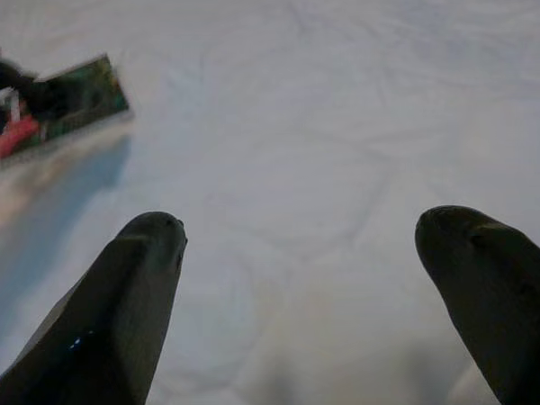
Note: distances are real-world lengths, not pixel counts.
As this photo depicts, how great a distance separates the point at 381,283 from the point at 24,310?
0.23 metres

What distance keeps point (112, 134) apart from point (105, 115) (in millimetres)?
32

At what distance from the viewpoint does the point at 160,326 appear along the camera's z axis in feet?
0.27

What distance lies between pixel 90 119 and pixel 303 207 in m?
0.25

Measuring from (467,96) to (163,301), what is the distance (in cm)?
31.9

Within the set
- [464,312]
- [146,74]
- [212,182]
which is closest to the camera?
[464,312]

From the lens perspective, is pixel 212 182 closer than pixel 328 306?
No

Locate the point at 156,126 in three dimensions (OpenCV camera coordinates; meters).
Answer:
(-0.109, -0.072, 0.351)

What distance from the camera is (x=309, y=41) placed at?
41.7cm

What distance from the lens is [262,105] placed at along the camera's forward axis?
34.9cm

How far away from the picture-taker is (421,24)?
0.40 m

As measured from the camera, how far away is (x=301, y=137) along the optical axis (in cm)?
31.1

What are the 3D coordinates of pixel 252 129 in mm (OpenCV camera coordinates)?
(-16, -65, 328)

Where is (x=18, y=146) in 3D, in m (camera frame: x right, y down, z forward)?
(-0.243, -0.054, 0.358)

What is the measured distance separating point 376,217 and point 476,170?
83 millimetres

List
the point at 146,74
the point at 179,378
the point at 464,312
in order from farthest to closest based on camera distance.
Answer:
the point at 146,74, the point at 179,378, the point at 464,312

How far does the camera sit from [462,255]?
3.18 inches

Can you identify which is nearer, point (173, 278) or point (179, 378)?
point (173, 278)

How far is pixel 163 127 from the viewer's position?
1.148ft

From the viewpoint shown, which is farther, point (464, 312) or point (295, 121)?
point (295, 121)

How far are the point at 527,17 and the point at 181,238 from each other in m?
0.45

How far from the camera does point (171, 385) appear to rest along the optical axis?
216 millimetres

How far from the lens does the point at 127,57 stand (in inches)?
18.23
